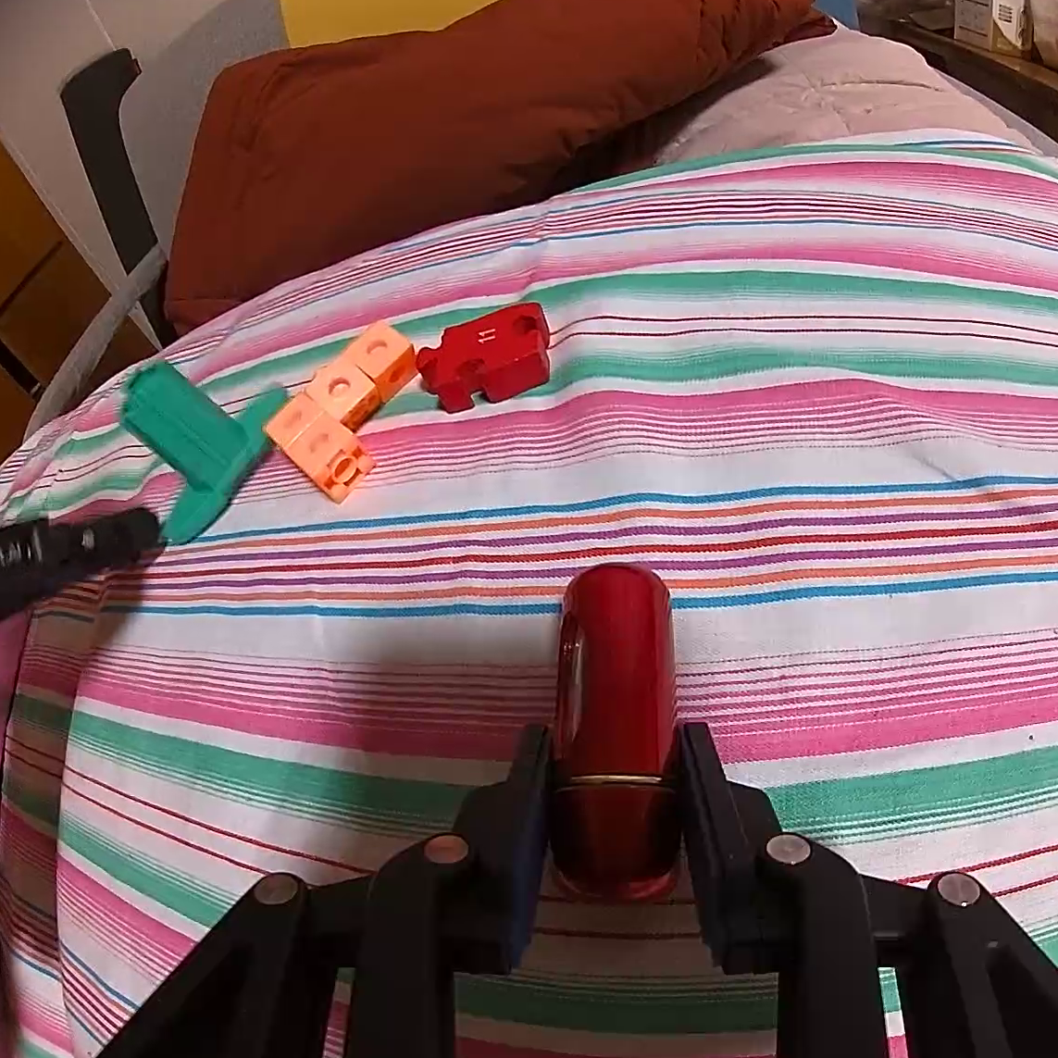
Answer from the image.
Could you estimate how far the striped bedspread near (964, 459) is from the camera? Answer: Approximately 14.3 cm.
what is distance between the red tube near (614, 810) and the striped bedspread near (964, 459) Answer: About 13.8 cm, straight-line.
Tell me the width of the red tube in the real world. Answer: My estimate is 2.4 cm.
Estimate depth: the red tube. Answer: I'd estimate 10.0 cm.
